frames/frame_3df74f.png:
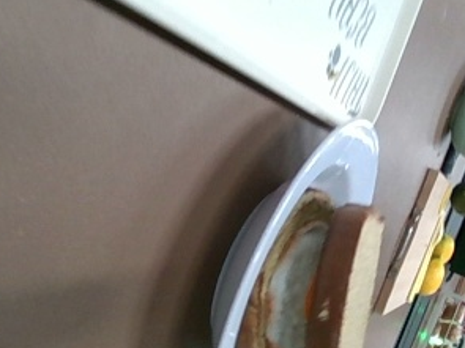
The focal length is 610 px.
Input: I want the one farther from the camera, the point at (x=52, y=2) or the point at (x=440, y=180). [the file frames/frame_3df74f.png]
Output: The point at (x=440, y=180)
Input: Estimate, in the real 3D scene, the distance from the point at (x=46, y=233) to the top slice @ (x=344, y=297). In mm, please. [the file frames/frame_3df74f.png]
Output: 171 mm
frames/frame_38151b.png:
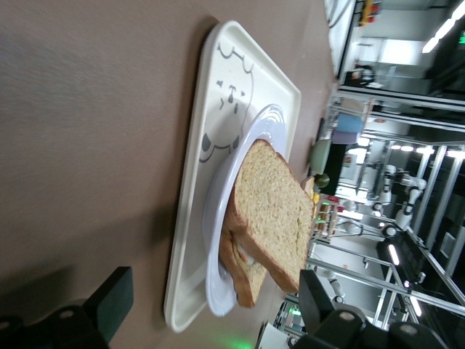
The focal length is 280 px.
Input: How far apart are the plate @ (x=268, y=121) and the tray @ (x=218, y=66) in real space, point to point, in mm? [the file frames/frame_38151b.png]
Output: 85 mm
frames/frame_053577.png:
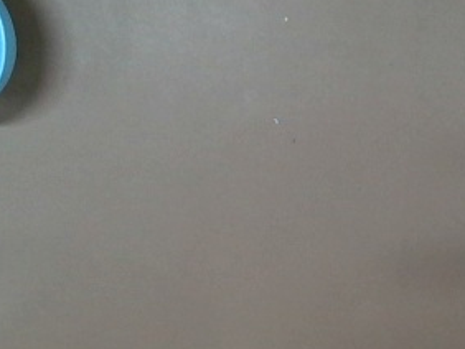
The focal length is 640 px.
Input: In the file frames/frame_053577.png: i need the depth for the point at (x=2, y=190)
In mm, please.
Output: 628 mm
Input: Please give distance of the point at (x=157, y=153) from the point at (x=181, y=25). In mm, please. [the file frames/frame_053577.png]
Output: 114 mm
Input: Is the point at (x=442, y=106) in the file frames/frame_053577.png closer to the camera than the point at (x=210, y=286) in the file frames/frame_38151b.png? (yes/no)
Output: No
